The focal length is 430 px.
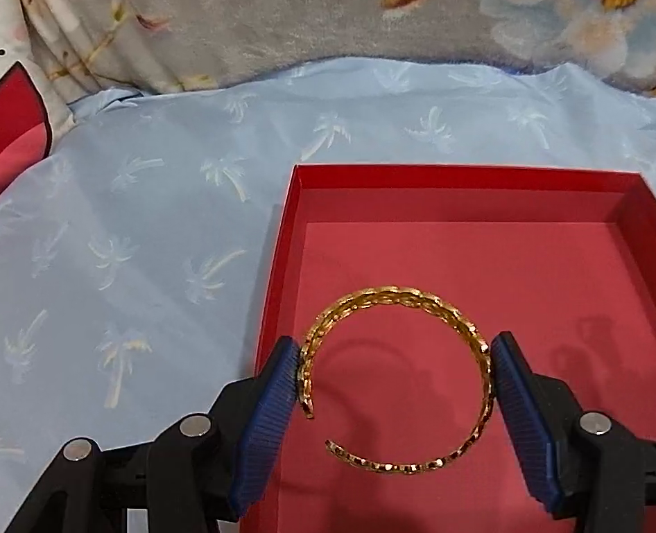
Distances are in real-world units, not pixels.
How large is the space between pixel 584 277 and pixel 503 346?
186 mm

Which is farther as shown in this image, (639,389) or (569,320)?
(569,320)

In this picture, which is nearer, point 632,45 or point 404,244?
point 404,244

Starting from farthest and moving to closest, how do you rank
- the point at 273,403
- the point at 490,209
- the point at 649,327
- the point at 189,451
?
the point at 490,209 → the point at 649,327 → the point at 273,403 → the point at 189,451

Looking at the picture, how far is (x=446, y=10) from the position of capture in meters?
0.330

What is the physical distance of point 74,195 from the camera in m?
0.314

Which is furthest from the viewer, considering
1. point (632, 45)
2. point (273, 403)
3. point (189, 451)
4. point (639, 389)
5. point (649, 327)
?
point (632, 45)

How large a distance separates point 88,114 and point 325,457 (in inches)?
17.22

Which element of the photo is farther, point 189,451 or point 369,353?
point 369,353

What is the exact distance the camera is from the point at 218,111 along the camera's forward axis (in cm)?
37.0

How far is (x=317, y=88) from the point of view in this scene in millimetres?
382

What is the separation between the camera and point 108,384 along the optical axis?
22.2 centimetres

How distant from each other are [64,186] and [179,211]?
0.130 meters

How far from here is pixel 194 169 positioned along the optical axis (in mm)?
322

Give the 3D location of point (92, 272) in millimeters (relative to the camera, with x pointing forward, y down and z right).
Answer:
(273, 8, -170)

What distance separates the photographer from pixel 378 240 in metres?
0.277

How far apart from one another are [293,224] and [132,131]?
228 millimetres

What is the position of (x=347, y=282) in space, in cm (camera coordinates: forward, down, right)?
(25.9, 1.0, 1.2)

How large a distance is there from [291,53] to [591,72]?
315mm

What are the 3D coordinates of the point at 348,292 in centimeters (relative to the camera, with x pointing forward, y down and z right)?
(25.4, 1.5, 1.2)

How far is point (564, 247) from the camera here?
0.260m

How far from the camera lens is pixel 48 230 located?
300 mm

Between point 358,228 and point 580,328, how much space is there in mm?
157
